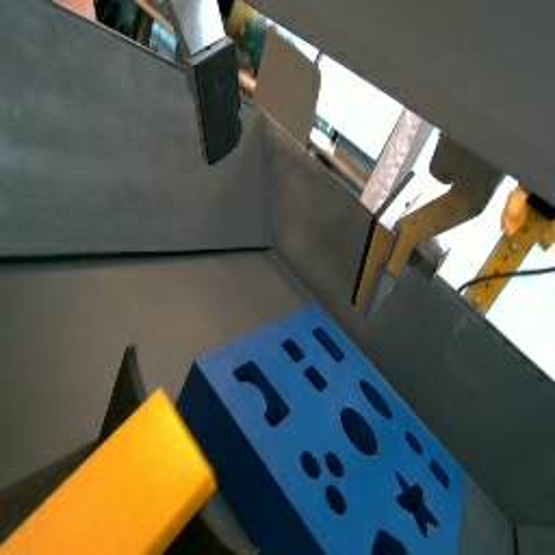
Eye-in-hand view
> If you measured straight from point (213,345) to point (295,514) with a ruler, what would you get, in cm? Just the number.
18.1
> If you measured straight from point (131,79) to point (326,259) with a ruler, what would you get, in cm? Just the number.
36.2
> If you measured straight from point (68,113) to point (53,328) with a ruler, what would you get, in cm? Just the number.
18.2
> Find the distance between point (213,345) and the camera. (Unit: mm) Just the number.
380
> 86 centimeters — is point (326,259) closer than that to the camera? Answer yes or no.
Yes
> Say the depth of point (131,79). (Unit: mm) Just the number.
428
